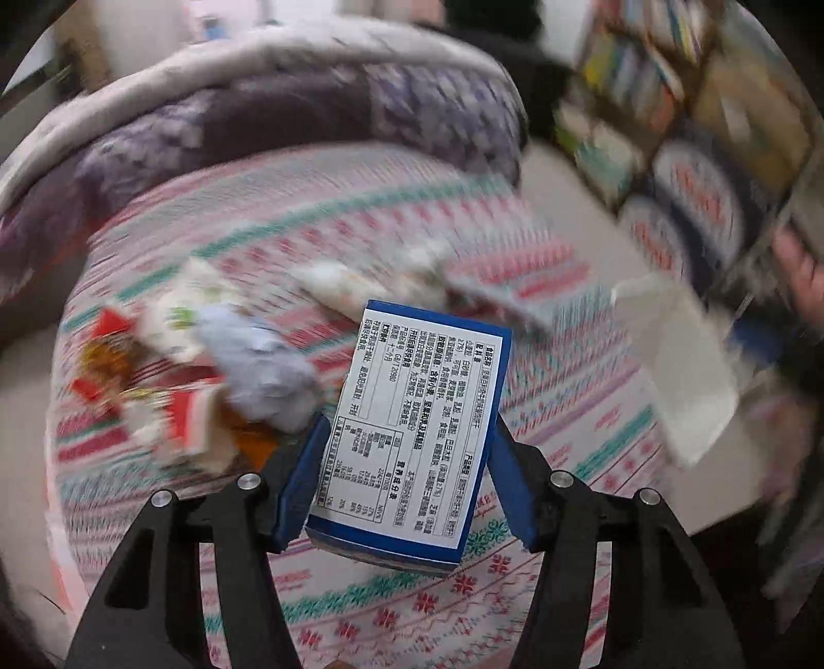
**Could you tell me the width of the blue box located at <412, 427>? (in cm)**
5.6 cm

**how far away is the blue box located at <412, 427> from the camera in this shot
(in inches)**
4.2 in

